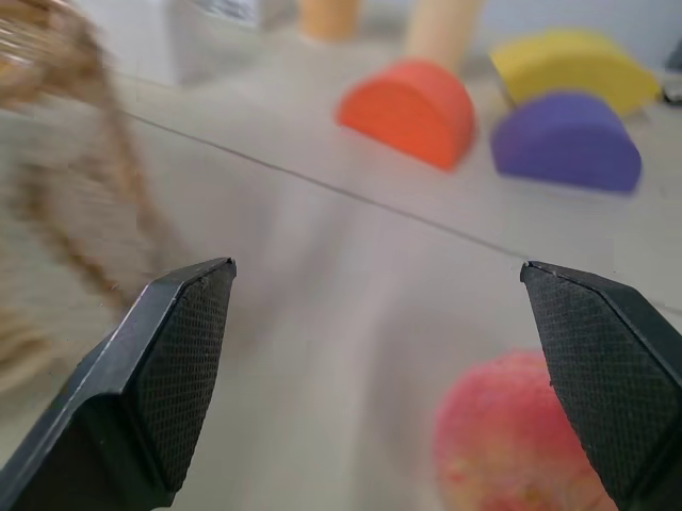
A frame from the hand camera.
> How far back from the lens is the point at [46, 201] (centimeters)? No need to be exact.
Roughly 12 cm
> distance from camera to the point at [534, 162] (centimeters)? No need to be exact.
Roughly 29 cm
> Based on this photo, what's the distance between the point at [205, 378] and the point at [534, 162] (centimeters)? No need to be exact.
Roughly 28 cm
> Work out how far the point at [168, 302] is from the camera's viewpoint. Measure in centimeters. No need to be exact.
Roughly 7 cm
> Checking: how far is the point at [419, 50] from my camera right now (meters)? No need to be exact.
Roughly 0.38 m
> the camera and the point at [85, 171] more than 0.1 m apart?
Yes
